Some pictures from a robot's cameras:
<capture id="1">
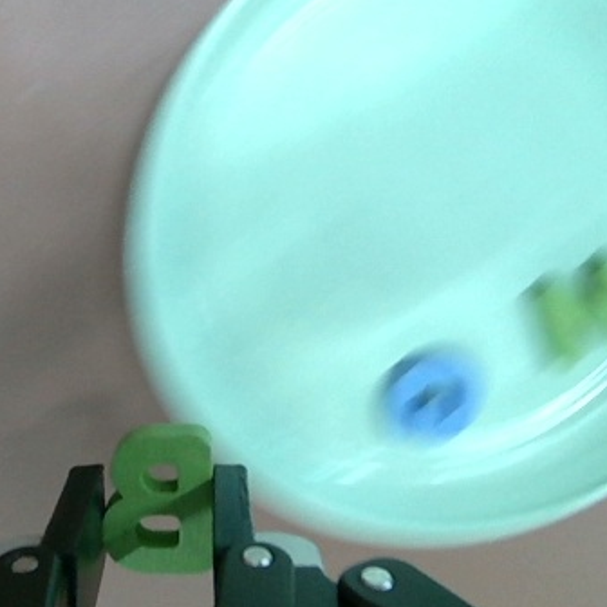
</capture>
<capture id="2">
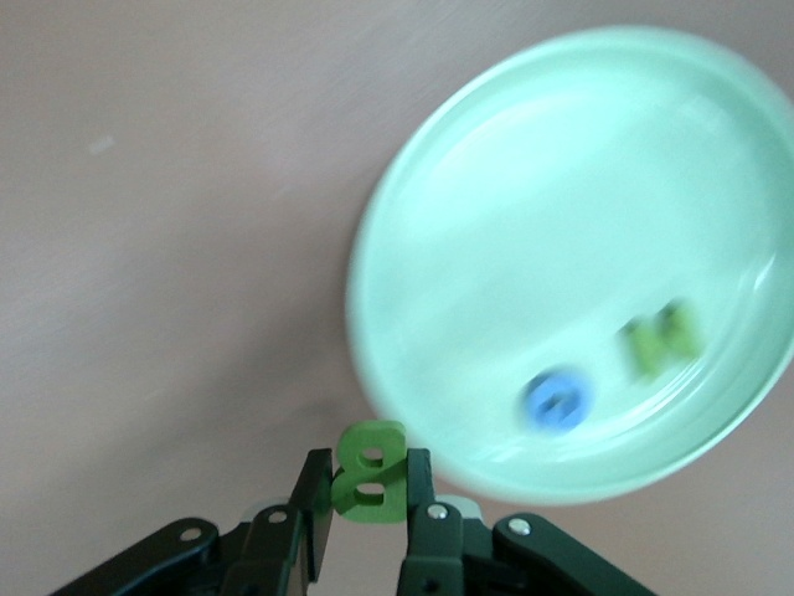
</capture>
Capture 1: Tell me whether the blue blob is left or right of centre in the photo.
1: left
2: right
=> 2: right
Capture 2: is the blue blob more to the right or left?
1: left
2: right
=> 2: right
